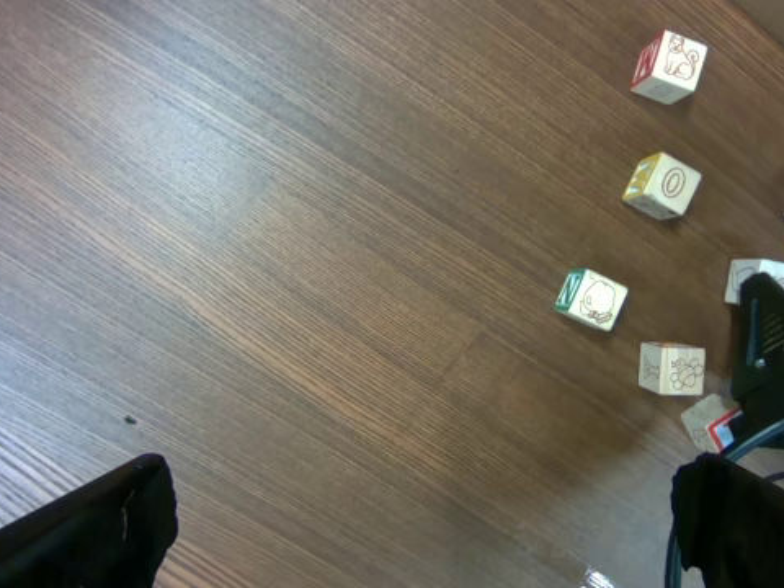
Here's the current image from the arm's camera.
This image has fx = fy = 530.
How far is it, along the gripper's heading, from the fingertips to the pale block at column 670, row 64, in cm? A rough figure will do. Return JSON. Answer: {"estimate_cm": 29}
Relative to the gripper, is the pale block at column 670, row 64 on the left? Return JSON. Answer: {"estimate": false}
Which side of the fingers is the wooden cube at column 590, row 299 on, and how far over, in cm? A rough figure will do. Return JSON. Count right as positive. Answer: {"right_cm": 10}
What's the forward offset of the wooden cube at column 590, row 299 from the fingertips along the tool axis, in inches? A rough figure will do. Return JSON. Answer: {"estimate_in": 9}
